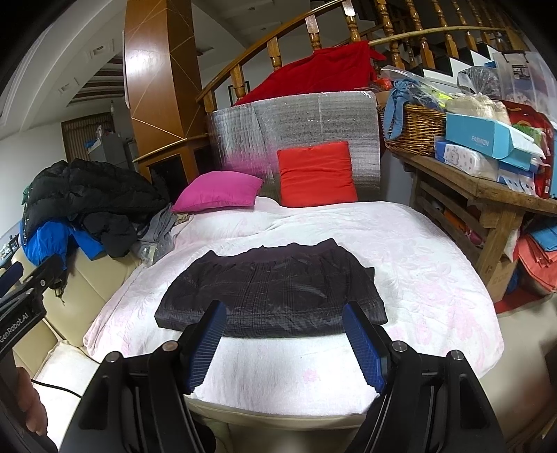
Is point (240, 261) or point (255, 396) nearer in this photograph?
point (255, 396)

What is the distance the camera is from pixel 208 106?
1.113 metres

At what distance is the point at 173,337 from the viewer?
17.70 inches

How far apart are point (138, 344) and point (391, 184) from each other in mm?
1477

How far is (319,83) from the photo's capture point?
0.925 meters

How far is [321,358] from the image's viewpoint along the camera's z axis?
37.1 centimetres

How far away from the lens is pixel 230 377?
36.8 centimetres

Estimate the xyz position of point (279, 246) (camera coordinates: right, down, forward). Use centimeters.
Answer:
(-0.9, 0.5, 69.2)

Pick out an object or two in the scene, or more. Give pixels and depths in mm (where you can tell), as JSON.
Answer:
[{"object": "black puffer jacket", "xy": [80, 192]}, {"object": "blue jacket", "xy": [52, 240]}, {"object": "wooden bench", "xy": [487, 195]}, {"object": "dark plaid garment", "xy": [275, 293], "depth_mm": 451}, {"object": "white floral cover", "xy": [400, 244], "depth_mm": 630}, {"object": "pink pillow", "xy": [219, 192], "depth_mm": 883}]

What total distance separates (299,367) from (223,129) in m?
1.269

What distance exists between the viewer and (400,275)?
0.511 meters

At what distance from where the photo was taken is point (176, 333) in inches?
18.11

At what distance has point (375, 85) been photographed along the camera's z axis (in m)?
0.712

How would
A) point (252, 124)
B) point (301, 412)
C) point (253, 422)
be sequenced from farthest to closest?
point (252, 124), point (253, 422), point (301, 412)

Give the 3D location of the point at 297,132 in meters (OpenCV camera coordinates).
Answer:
(0.089, -0.648, 1.106)

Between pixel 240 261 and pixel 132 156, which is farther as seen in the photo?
pixel 132 156

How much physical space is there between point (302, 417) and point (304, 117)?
1283mm

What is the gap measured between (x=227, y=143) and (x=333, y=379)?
1.291 metres
